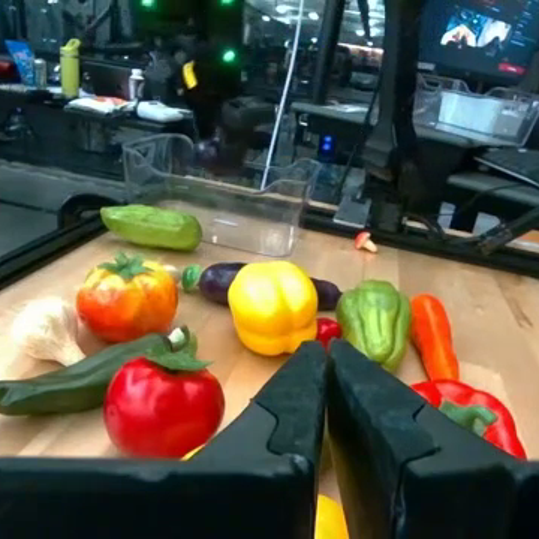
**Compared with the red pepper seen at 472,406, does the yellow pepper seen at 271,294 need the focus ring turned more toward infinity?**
yes

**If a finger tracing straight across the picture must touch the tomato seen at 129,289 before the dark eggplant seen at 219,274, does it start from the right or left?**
left

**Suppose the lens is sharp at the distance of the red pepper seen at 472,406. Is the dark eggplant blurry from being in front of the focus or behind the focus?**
behind the focus

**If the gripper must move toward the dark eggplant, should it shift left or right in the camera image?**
left

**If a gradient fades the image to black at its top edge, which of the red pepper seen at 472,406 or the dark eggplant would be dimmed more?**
the dark eggplant

